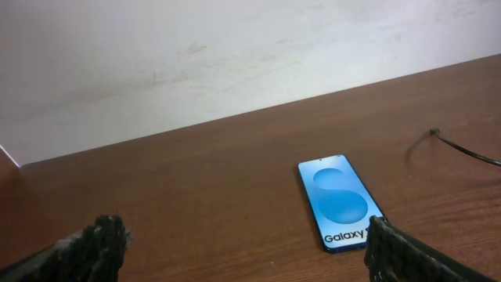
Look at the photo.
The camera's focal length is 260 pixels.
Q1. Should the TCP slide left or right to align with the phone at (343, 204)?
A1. The answer is right.

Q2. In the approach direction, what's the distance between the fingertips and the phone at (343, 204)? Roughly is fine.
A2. 17 centimeters ahead.

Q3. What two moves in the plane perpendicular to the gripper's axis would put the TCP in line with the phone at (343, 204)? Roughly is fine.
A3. The gripper should go 11 centimeters to the right and 13 centimeters down.

